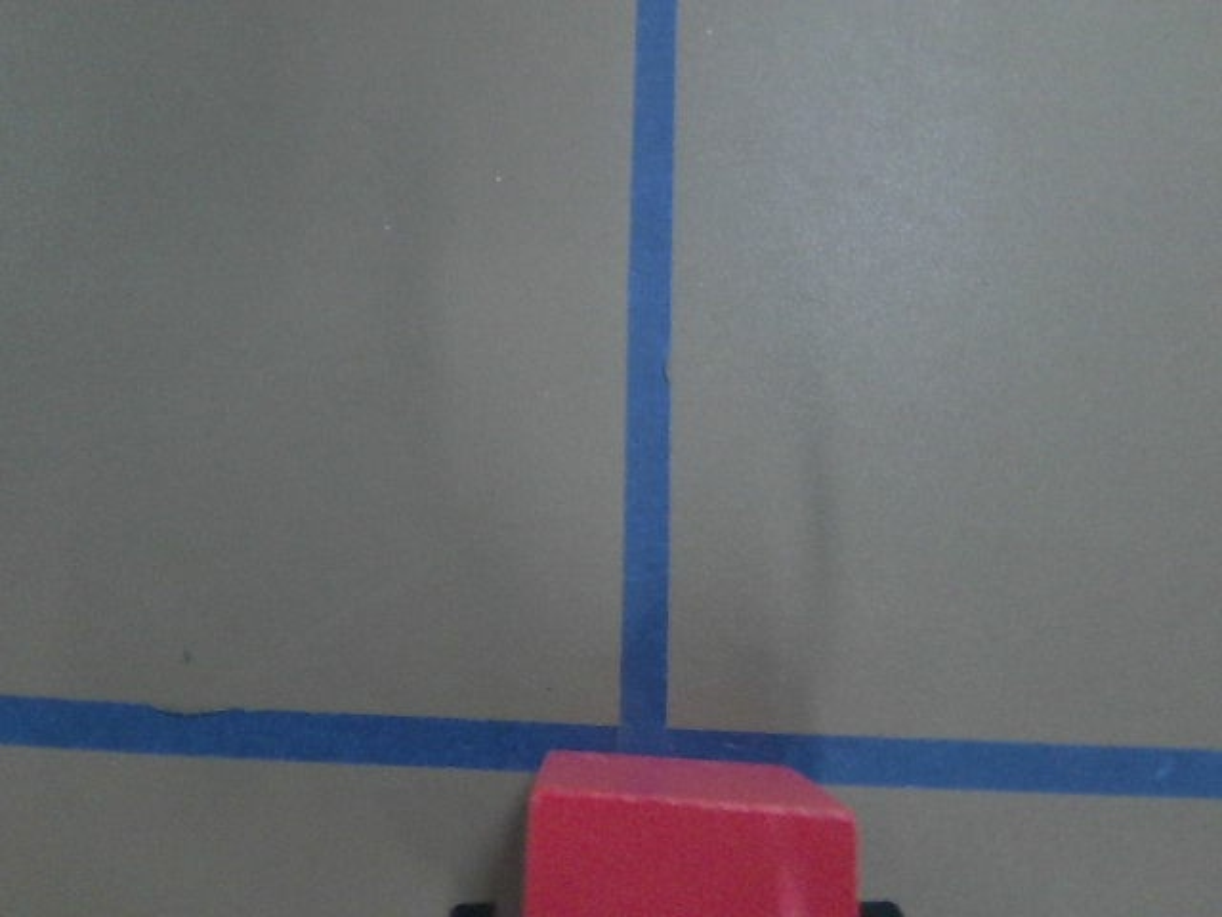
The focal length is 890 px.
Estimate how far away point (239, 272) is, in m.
0.208
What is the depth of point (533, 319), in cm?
20.6
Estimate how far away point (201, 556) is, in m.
0.195
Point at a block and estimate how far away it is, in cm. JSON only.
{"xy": [634, 835], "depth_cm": 13.5}
